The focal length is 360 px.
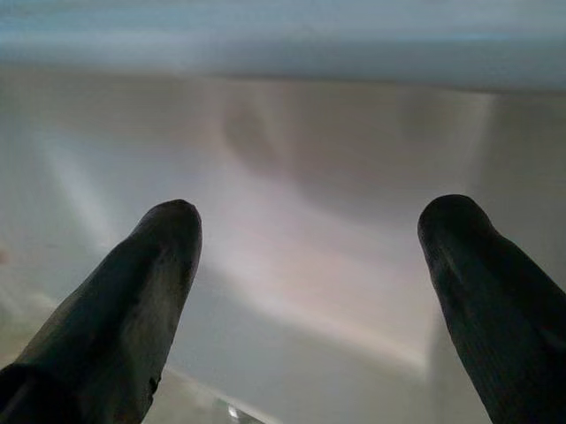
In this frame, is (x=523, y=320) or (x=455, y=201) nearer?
(x=523, y=320)

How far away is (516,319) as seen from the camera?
6.0 centimetres

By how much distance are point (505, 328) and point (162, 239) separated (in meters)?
0.07

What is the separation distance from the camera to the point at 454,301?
76mm

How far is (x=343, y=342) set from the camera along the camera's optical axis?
20.2 cm

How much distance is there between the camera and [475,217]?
3.22 inches

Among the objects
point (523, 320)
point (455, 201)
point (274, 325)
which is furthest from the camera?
point (274, 325)

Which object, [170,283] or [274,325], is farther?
[274,325]

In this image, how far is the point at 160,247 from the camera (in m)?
0.07

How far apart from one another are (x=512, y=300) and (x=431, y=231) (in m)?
0.03

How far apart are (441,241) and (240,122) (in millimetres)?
94

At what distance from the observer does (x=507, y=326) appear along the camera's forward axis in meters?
0.06

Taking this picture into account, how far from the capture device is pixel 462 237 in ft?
0.26

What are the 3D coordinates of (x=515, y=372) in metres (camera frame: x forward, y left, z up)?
(0.061, -0.040, -0.029)

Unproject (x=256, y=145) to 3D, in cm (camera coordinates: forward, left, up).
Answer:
(15.3, 1.1, 2.6)

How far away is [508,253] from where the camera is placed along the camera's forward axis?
70mm

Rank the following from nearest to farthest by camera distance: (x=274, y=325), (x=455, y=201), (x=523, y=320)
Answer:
(x=523, y=320) → (x=455, y=201) → (x=274, y=325)

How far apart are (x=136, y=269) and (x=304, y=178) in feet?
0.30

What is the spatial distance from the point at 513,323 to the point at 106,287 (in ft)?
0.23

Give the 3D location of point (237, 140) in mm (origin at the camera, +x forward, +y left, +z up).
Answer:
(155, 20, 29)

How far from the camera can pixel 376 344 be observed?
0.19 m

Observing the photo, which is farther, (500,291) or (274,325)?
(274,325)

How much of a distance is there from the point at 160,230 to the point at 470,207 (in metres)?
0.07
